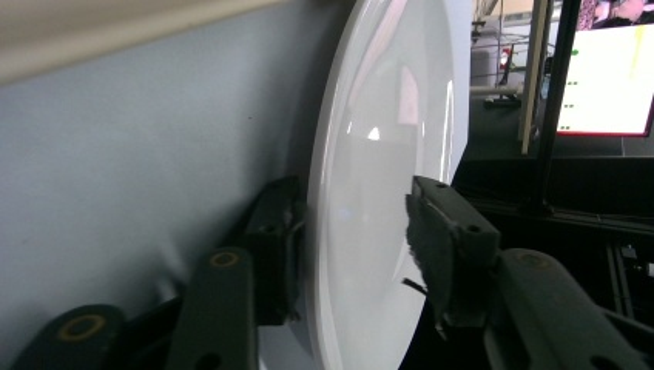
> how far is the spot at pixel [229, 128] from the spot at pixel [181, 285] in real life
Answer in a sentence.
I get 3.9 centimeters.
> The spot at pixel [85, 208] vs the spot at pixel [611, 56]: is the first one nearer the camera? True or false?
True
> Tell me the depth offset from the spot at pixel [181, 285] to the spot at pixel [283, 100]. Tell me briefly.
2.4 centimeters farther.
> Depth of the spot at pixel [229, 128] from the viewer? Answer in a sentence.
The camera is 8.3 centimeters from the spot at pixel [229, 128].
